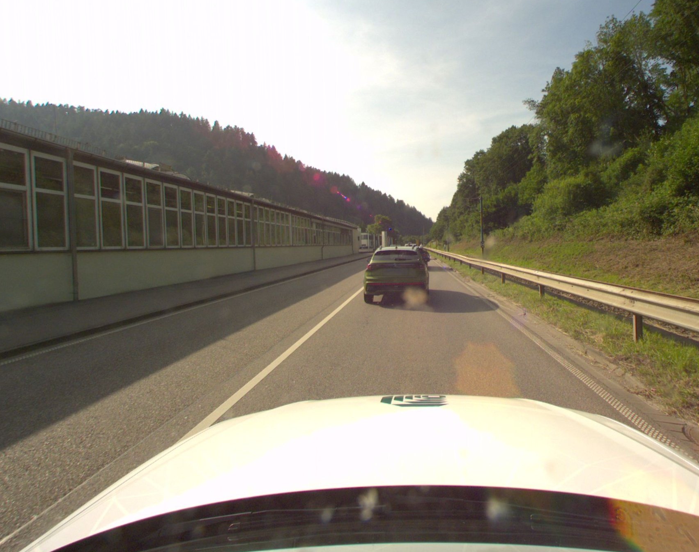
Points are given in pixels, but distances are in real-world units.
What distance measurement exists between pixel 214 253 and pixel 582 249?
23715mm

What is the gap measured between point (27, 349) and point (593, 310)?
31.3 feet

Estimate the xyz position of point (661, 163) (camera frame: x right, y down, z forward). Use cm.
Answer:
(2577, -907, 2894)

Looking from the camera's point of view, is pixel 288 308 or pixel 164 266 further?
pixel 164 266

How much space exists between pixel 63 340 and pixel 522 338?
747 centimetres

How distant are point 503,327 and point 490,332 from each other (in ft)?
1.79

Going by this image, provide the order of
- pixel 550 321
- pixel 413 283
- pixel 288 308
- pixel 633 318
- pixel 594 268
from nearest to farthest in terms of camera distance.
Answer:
pixel 633 318 < pixel 550 321 < pixel 413 283 < pixel 288 308 < pixel 594 268

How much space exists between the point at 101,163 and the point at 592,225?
31597 millimetres

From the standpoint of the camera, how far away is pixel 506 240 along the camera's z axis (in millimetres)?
57102

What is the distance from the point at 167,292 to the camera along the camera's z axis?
45.3 feet

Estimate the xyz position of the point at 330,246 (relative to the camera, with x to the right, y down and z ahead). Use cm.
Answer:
(-182, -331, 4466)

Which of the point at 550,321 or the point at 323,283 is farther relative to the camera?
the point at 323,283

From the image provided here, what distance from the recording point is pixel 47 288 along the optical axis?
11182mm

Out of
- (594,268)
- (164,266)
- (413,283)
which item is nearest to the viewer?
(413,283)

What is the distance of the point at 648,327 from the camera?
5.71 meters

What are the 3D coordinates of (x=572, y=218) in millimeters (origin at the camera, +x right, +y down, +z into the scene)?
(21127, -5261, 34655)

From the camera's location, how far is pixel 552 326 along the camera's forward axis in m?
6.60

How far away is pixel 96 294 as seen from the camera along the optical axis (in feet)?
41.8

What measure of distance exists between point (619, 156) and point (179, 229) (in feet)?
172

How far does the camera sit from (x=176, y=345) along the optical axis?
6.88 m

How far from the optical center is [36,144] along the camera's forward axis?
34.6 ft

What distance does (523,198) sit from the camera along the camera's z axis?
220ft

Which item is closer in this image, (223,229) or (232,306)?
(232,306)
